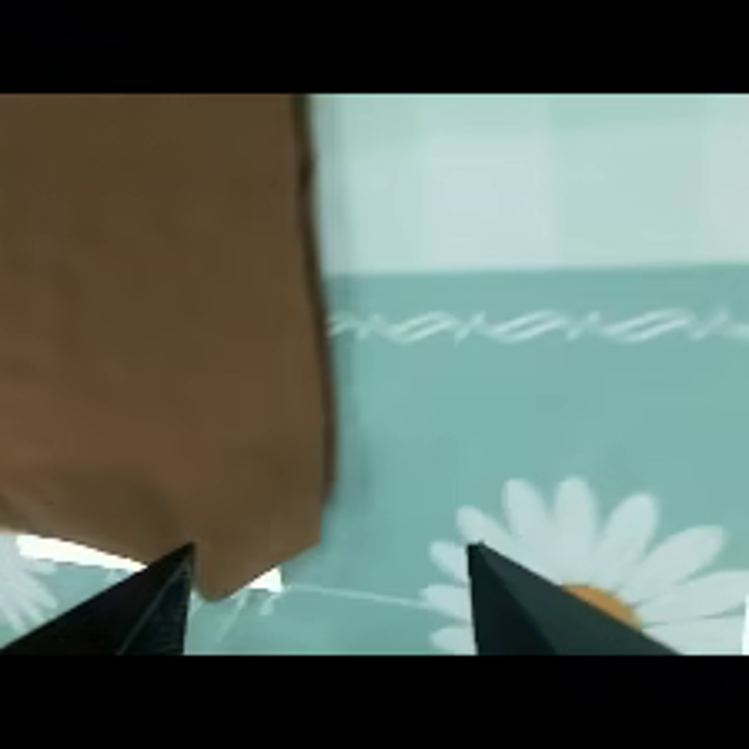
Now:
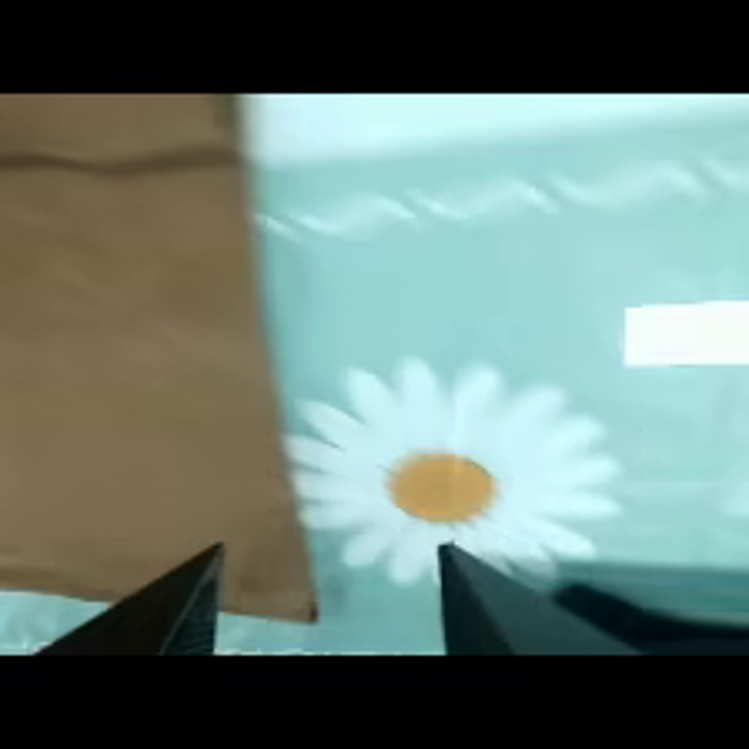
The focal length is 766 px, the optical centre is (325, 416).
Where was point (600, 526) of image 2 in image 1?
out of view
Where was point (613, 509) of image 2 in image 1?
out of view
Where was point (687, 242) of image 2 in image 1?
out of view
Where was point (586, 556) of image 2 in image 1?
out of view
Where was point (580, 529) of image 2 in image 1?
out of view
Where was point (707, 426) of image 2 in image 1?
out of view
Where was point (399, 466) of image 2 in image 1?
hidden
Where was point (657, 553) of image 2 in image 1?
out of view
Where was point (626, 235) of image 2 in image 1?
out of view
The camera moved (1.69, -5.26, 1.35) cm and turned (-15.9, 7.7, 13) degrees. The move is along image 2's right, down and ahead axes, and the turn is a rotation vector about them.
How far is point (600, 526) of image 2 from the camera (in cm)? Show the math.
Same point in image 1: out of view, so can't triangulate
Depth ~ 31.1 cm
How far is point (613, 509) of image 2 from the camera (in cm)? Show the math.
Same point in image 1: out of view, so can't triangulate
Depth ~ 30.4 cm
